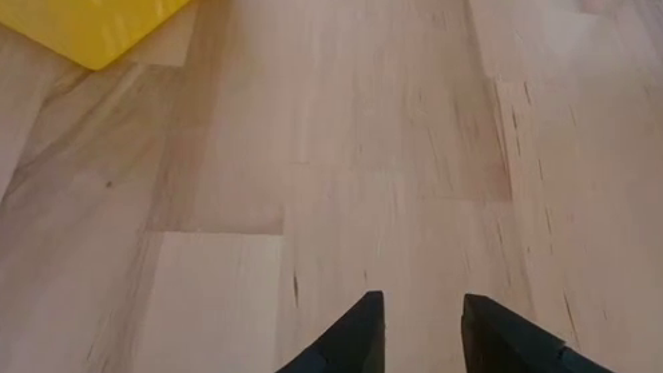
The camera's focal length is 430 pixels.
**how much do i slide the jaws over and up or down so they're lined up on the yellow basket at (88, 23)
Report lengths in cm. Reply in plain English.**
Go 12 cm to the left and 7 cm up.

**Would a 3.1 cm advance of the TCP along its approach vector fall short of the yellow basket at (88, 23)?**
Yes.

